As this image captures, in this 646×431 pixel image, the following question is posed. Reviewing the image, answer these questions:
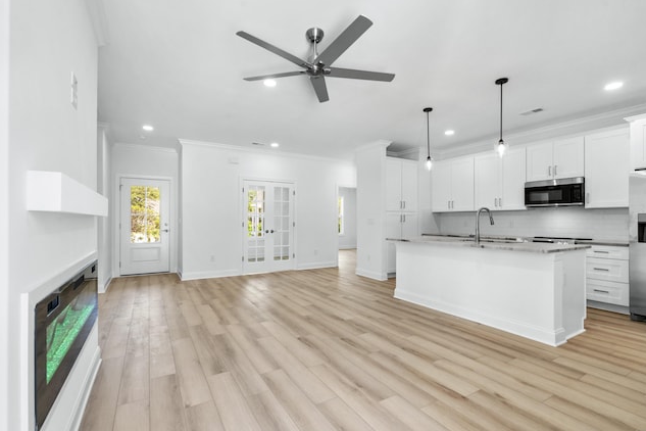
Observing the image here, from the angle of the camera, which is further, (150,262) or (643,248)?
(150,262)

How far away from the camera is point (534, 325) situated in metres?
2.91

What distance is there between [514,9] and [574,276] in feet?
8.54

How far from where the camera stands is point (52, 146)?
4.45 feet

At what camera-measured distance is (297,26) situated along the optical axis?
2374mm

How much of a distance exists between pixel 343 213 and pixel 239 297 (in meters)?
7.83

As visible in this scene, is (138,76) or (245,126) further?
(245,126)

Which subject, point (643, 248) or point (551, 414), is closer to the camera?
point (551, 414)

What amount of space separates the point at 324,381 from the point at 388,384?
0.46 metres

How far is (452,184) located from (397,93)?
303 cm

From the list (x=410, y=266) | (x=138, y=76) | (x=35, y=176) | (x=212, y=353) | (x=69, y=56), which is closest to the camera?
(x=35, y=176)

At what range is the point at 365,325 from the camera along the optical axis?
3.28 meters

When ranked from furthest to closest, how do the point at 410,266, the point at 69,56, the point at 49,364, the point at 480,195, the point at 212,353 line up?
the point at 480,195, the point at 410,266, the point at 212,353, the point at 69,56, the point at 49,364

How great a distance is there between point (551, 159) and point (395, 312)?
11.3ft

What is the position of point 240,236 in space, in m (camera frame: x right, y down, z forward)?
(-1.76, 0.45, 6.31)

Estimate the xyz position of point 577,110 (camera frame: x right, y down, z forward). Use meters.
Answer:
(3.64, -1.50, 4.25)

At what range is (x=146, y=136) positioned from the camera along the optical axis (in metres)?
5.47

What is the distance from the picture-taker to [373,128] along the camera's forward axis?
5.09m

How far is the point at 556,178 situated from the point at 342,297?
3738 millimetres

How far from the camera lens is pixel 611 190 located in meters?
4.01

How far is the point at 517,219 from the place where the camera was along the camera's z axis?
5368mm

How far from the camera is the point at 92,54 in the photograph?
227 cm

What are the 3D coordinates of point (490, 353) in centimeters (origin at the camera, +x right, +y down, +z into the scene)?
(146, 121, 258)
